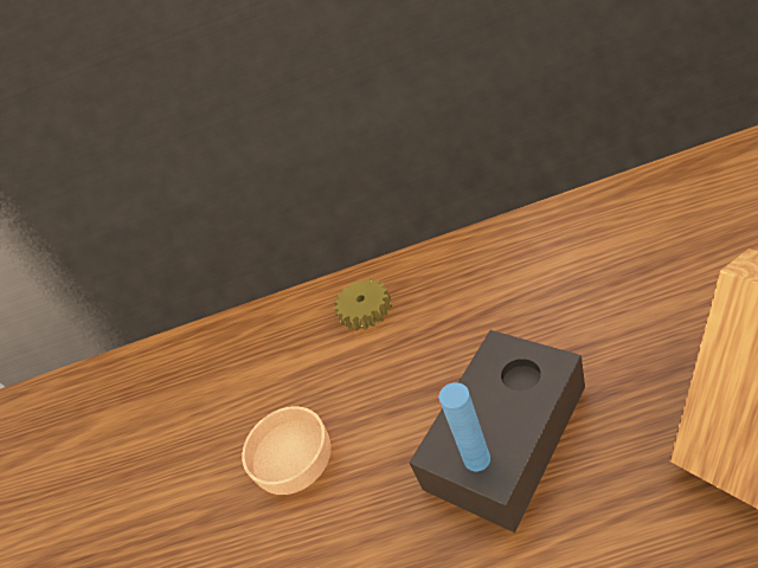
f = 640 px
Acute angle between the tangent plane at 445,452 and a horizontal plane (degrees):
0
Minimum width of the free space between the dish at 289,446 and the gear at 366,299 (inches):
3.2
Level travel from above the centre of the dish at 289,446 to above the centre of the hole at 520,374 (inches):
6.2
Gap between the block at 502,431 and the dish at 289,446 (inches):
2.6
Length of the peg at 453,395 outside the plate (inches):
2.4
